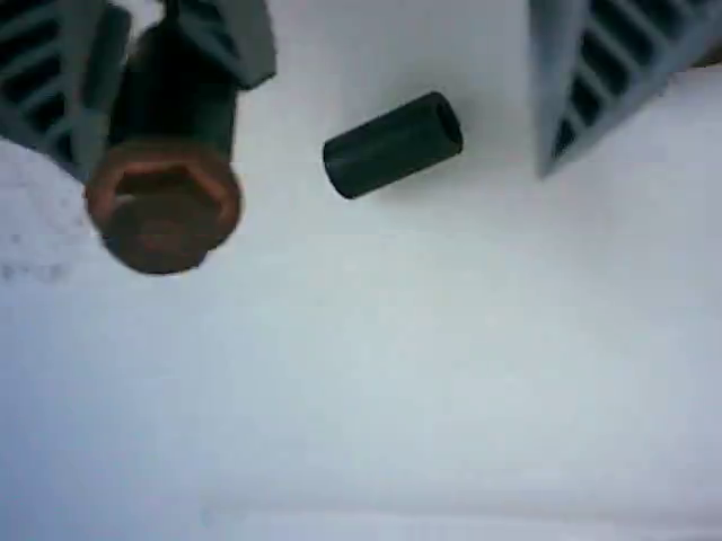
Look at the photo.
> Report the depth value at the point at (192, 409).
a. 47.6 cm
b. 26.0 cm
b
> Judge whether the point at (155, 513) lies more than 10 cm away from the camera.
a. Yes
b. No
a
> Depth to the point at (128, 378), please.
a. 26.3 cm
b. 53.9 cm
a
